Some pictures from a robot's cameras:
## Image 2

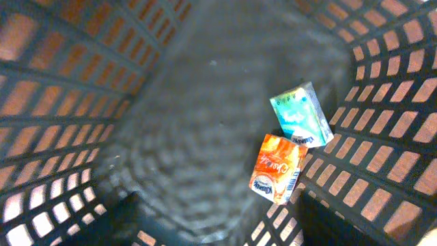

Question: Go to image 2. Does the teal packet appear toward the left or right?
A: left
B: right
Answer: B

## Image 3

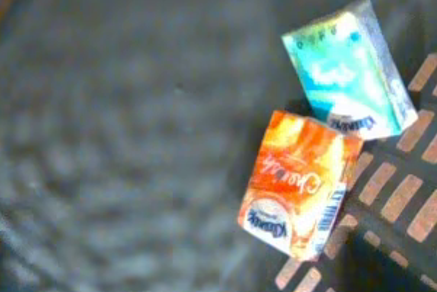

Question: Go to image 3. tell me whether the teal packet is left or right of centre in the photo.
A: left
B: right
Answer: B

